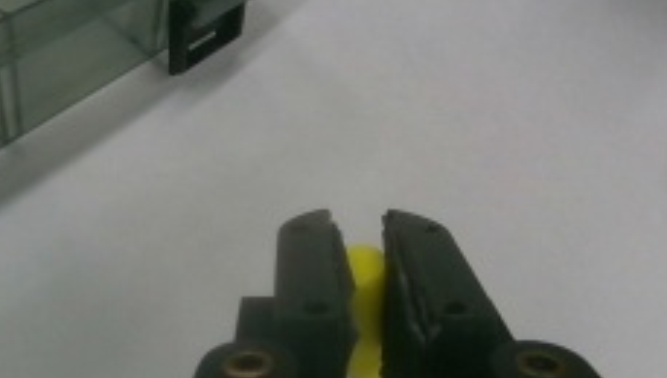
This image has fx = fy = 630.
Tell me the distance from the viewpoint to the point at [348, 222]. Report lengths in centimeters.
=> Depth: 17 cm.
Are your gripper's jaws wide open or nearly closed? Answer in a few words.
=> Nearly closed
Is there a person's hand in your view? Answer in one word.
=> No
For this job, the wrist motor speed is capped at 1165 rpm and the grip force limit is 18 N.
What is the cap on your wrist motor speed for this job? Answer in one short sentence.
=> My wrist motor speed is capped at 1165 rpm.
How far does the camera sit from the white bench seen at [624, 170] in centimeters?
=> About 23 cm.
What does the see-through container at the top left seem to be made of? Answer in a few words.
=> Clear plastic
